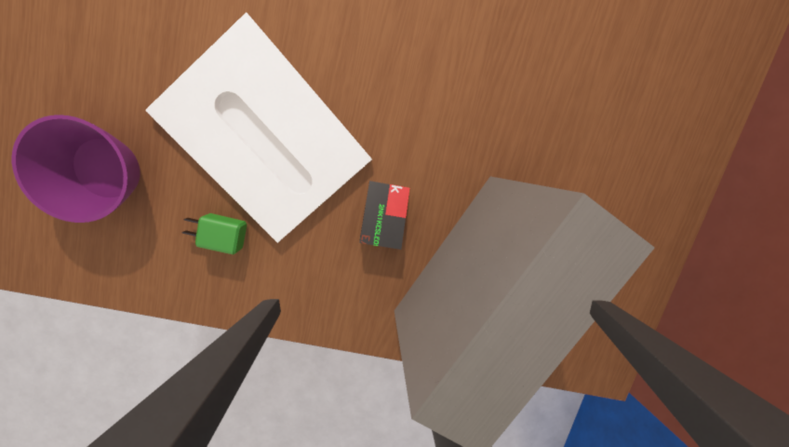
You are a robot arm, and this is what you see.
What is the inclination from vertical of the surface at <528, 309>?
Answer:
90°
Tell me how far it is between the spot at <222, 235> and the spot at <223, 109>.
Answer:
11 cm
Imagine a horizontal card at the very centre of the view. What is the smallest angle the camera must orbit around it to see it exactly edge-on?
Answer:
77°
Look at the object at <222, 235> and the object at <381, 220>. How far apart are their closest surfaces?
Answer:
11 cm
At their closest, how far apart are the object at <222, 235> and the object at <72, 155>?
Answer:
5 cm
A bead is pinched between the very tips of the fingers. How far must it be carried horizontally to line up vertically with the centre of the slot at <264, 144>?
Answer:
13 cm
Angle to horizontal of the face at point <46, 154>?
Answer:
69°
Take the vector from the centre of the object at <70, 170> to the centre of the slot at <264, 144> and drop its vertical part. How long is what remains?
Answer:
15 cm
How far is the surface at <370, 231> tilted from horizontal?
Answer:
23°
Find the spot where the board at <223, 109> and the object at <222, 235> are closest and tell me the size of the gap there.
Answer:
1 cm
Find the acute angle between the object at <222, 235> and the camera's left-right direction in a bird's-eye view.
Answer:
15°
